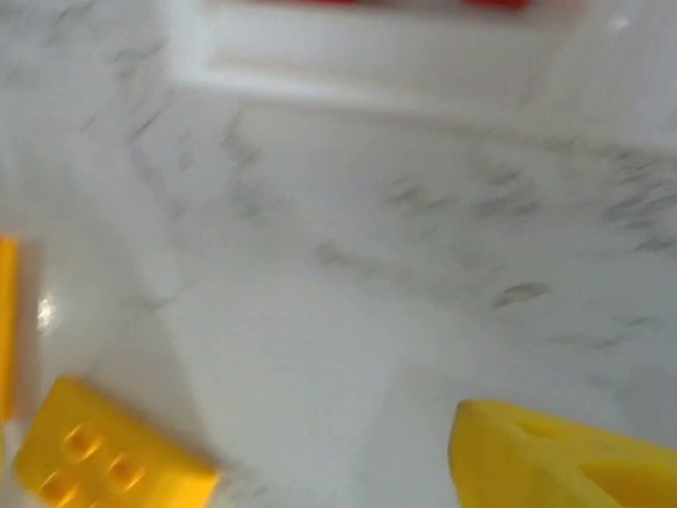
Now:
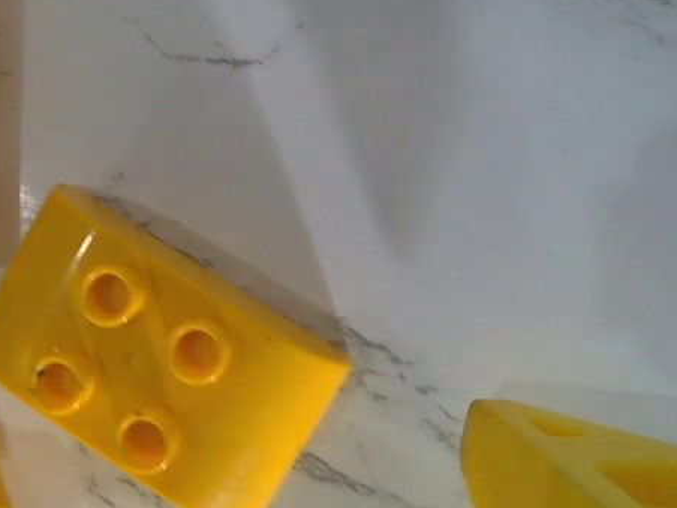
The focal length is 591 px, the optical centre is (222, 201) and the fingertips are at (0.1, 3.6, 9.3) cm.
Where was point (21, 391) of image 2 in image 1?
[38, 496]
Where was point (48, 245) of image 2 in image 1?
[52, 411]
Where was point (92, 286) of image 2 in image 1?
[73, 436]
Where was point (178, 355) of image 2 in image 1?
[115, 475]
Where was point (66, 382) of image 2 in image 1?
[59, 490]
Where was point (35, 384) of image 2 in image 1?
[44, 491]
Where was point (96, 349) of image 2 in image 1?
[74, 471]
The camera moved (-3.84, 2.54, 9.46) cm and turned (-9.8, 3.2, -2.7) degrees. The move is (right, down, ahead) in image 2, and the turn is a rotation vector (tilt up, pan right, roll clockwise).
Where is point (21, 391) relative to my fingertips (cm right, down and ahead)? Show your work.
In image 1: (38, 496)
Lens distortion: small, but the parallax is too slight for a reliable depth
Depth by eye ≈ 9.4 cm
Right of the camera = (x - centre x) * depth / focal length = (21 - 222) * 9.4 / 591 = -3.2 cm
Down from the camera = (y - centre y) * depth / focal length = (391 - 201) * 9.4 / 591 = 3.0 cm
From the fingertips = (right, down, depth) - fingertips = (-3.2, 3.0, 9.4) - (0.1, 3.6, 9.3) = (-3.3, -0.6, 0.1) cm
Between the fingers? maybe
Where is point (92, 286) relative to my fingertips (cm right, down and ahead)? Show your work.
In image 1: (73, 436)
Lens distortion: small
Corrected for the turn = (73, 436) rotated by (9.8, -3.2, 2.7) degrees = (37, 320)
Shift in x = 37 - 92 = -55 px
Pixels from centre = 37 - 222 = -185 px
Depth = (focal length * move right - pixels from centre * move ahead) / shift = (591 * (-3.84) - (-185) * 9.46) / (-55) = (-2269.44 - (-1750.1)) / (-55) = -519.34 / (-55) = 9.4 cm
Right of the camera = (x - centre x) * depth / focal length = (92 - 222) * 9.4 / 591 = -2.1 cm
Down from the camera = (y - centre y) * depth / focal length = (286 - 201) * 9.4 / 591 = 1.4 cm
From the fingertips = (right, down, depth) - fingertips = (-2.1, 1.4, 9.4) - (0.1, 3.6, 9.3) = (-2.2, -2.2, 0.1) cm
Between the fingers? no
